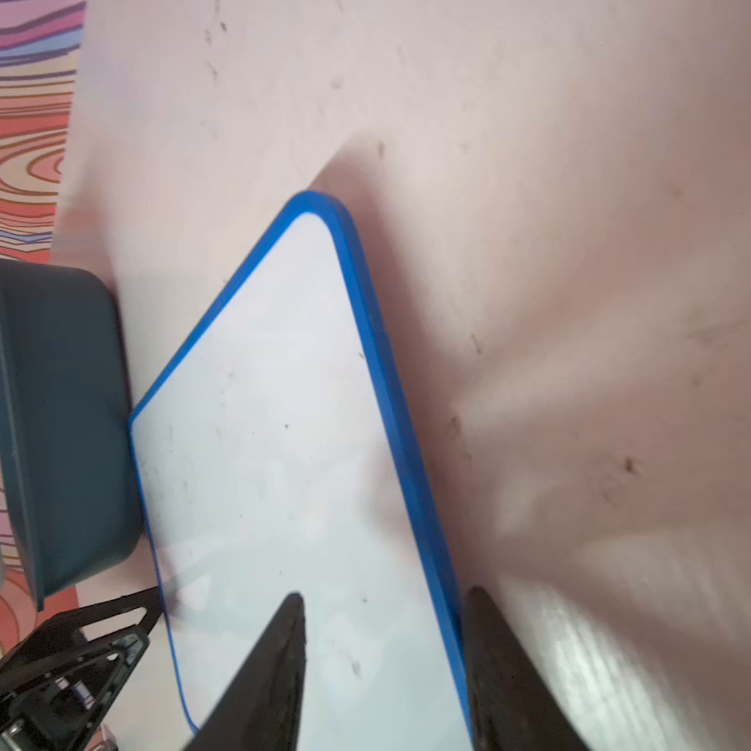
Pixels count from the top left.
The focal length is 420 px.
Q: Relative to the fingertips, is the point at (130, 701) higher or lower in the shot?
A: lower
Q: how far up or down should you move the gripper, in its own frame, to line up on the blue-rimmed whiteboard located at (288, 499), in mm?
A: down: 21
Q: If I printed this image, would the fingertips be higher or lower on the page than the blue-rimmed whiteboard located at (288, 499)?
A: lower
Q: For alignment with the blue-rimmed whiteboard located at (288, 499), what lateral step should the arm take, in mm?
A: left: 38
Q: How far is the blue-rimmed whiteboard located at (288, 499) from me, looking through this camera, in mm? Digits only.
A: 158
